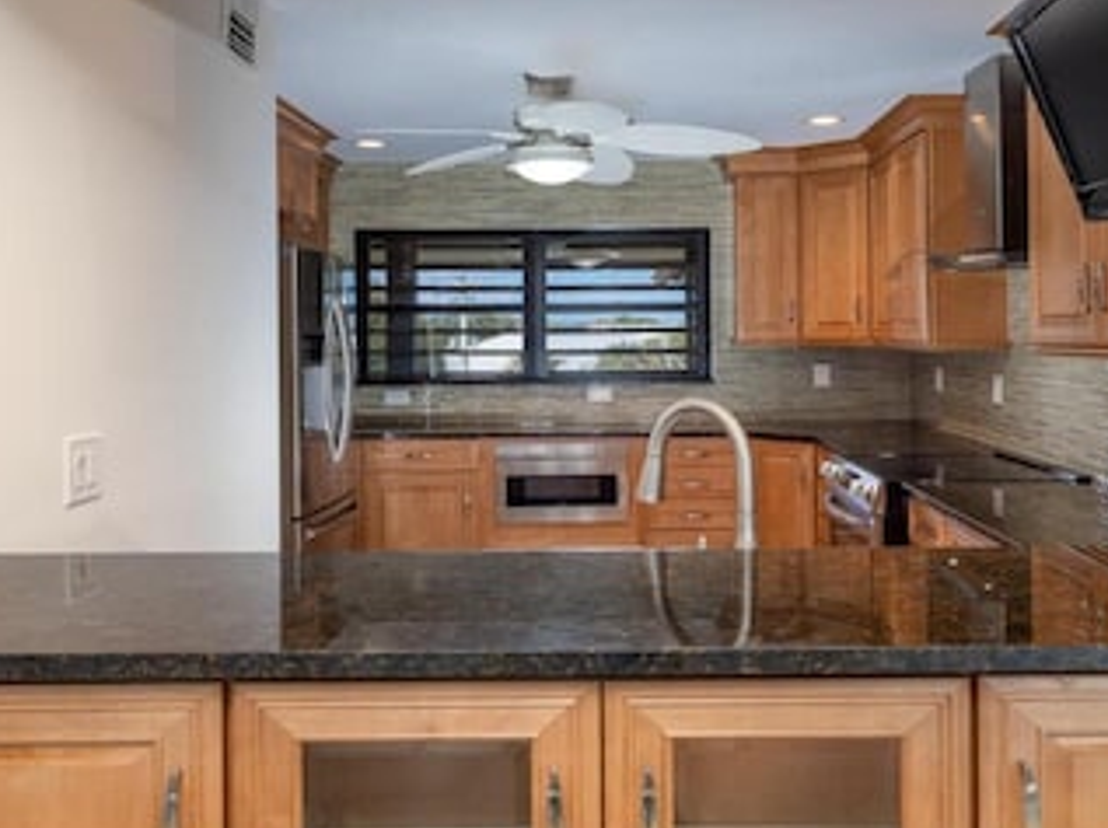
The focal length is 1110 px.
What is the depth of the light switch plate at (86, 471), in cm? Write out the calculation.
Edge pixels: (83, 434), (83, 506)
Actual size ≈ 13.1 cm
Size in pixels = 506 − 434 = 72 px
Depth = focal length × actual size / size in pixels = 1110 × 13.1 / 72 = 202.0 cm
